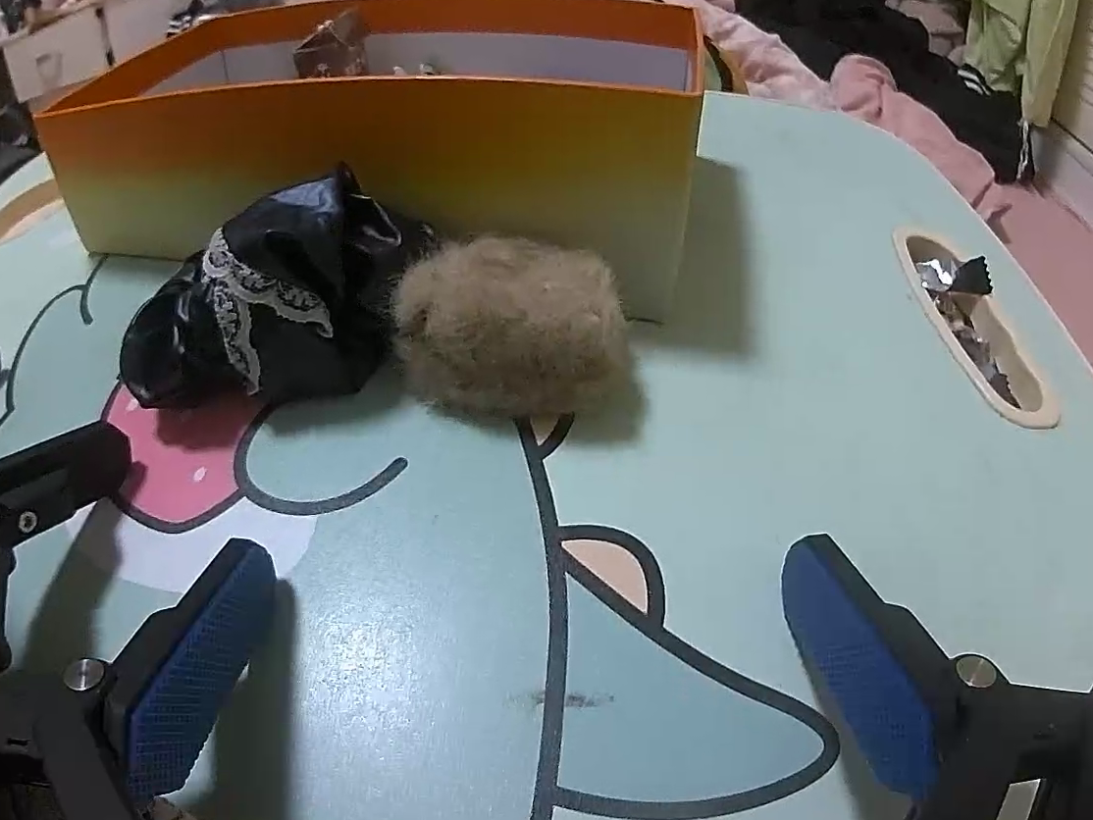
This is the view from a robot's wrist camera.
<question>gripper aperture needed for the brown fur ball?</question>
<answer>Roughly 5.2 centimeters.</answer>
<question>How much distance separates the camera from the brown fur ball?</question>
<answer>Roughly 13.0 centimeters.</answer>
<question>Estimate the distance between the camera and the orange box.</question>
<answer>Roughly 13.2 centimeters.</answer>
